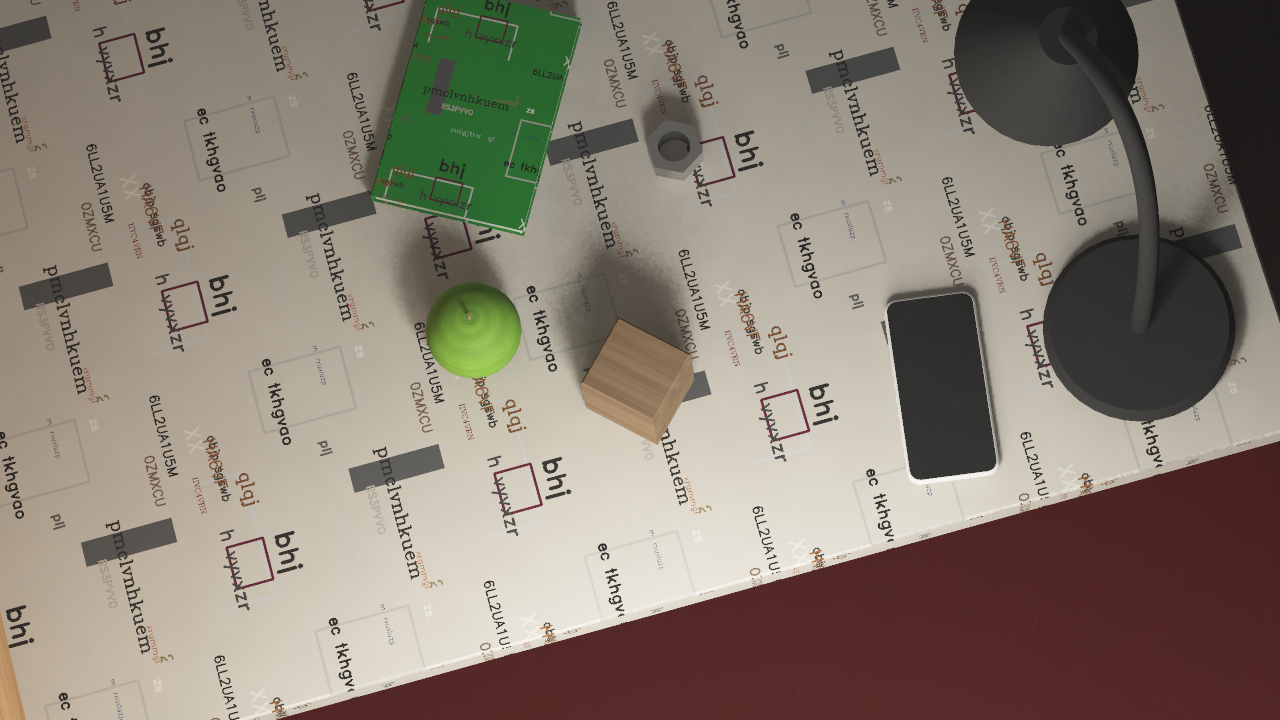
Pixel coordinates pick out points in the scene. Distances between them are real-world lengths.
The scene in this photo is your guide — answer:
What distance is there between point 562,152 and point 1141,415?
483mm

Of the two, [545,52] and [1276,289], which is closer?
[545,52]

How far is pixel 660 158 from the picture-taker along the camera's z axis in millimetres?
3222

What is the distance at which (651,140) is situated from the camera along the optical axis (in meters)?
3.23

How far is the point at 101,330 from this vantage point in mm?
3229

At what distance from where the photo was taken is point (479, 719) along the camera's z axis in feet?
12.72

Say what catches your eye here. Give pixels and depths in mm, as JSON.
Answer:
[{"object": "nut", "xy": [673, 133], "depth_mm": 3233}]

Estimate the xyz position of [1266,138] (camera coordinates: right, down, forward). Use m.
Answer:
(0.522, -0.185, 3.554)

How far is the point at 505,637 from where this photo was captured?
10.341 ft

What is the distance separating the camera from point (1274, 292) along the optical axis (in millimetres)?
3715

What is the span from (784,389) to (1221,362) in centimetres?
32.5

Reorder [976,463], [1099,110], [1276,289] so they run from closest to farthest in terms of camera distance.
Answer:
[1099,110]
[976,463]
[1276,289]

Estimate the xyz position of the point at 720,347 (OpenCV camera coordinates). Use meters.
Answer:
(0.060, -0.009, 3.202)

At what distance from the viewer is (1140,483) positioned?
153.76 inches

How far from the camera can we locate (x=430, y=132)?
324.2 centimetres

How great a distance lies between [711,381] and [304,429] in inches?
12.11

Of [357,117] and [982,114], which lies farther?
[357,117]

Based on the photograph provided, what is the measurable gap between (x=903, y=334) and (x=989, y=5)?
32.6 centimetres
